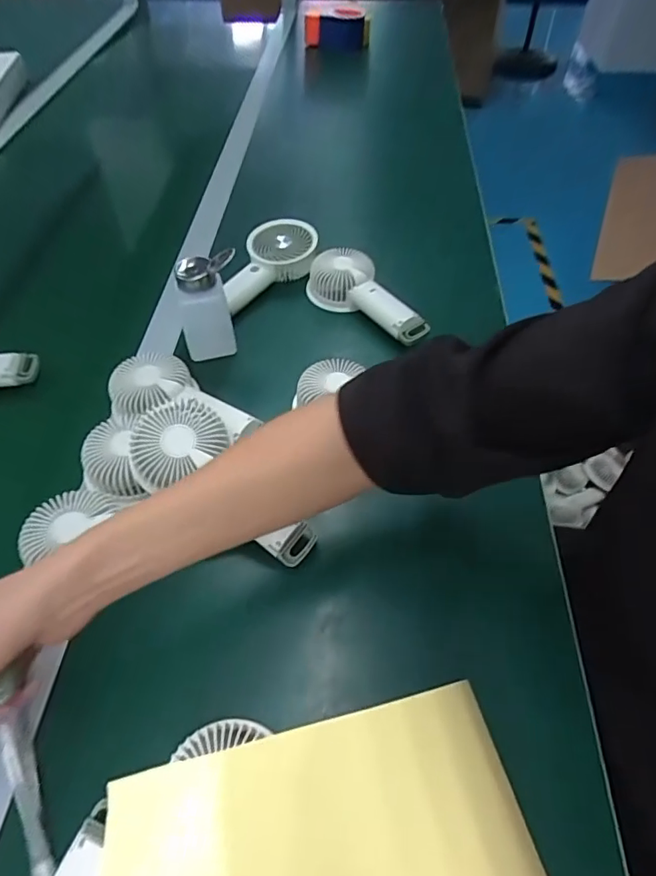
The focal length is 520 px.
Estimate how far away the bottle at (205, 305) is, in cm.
56.6
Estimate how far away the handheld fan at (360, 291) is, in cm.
64.1
